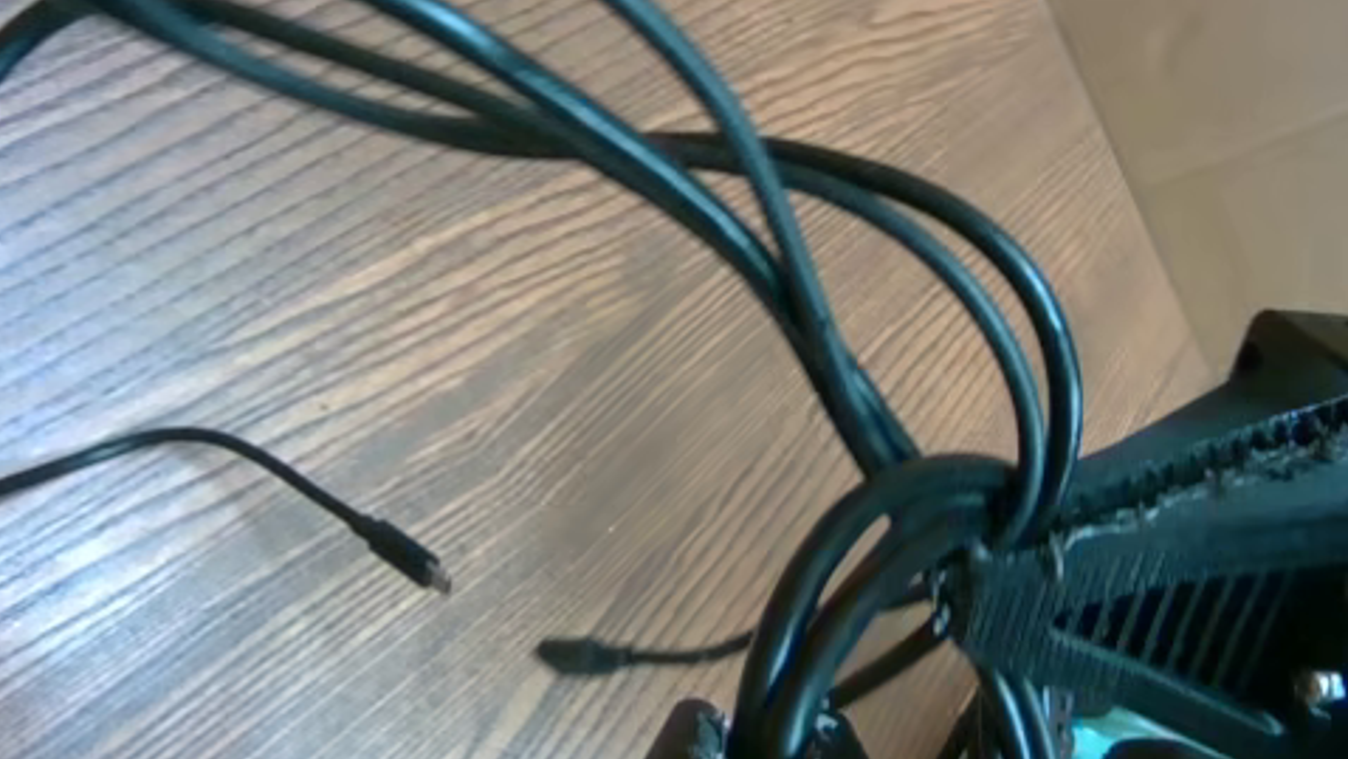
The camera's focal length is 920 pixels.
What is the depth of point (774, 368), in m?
0.476
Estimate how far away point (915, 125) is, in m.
0.600
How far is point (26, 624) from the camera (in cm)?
25.9
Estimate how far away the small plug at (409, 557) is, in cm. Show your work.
True size ~ 3.9 cm
Endpoints: (360, 524), (449, 583)
Size in pixels = sqrt((449 - 360)**2 + (583 - 524)**2) = 107 px
Depth = focal length * true size / size in pixels = 920 * 3.9 / 107 = 33.5 cm
